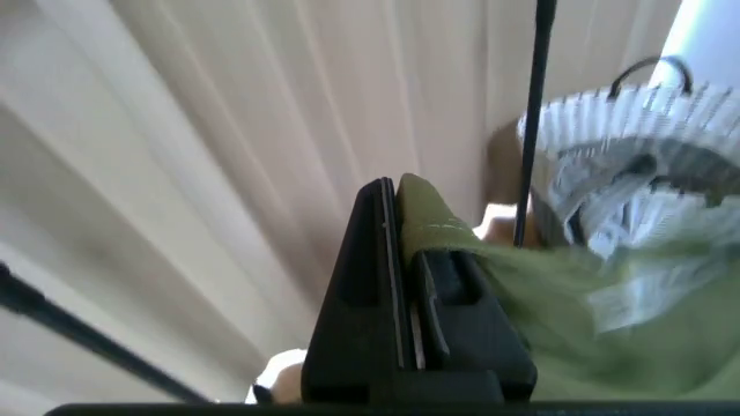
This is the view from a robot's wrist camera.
the surface at 486,149 vs the surface at 564,161 farther: the surface at 486,149
camera range to the surface at 629,34: 1.02m
the surface at 68,235 depth estimate: 0.55m
farther from viewpoint the surface at 367,147 vs the surface at 478,136: the surface at 478,136
